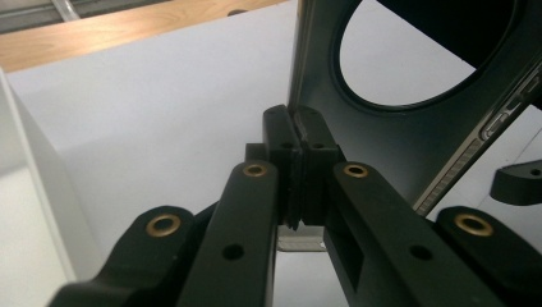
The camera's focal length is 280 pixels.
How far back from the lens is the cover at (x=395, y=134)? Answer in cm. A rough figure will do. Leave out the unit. 14
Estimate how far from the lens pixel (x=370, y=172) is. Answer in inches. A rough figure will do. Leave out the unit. 3
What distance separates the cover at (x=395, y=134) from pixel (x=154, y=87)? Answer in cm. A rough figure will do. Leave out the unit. 26
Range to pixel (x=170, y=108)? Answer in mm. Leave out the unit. 291
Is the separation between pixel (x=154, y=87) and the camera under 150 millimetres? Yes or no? No
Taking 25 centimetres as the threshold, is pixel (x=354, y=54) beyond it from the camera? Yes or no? Yes
